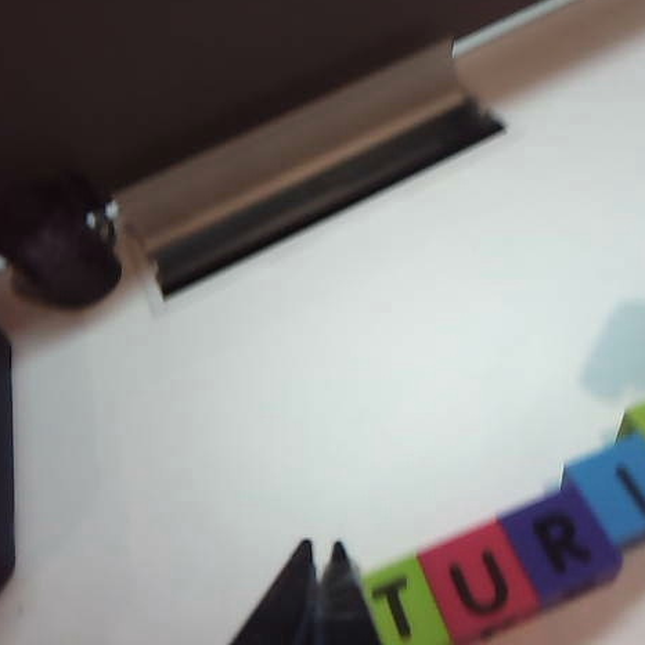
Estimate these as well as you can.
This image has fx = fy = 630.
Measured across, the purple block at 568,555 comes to 48 mm.
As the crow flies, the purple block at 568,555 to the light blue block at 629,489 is 53 mm.
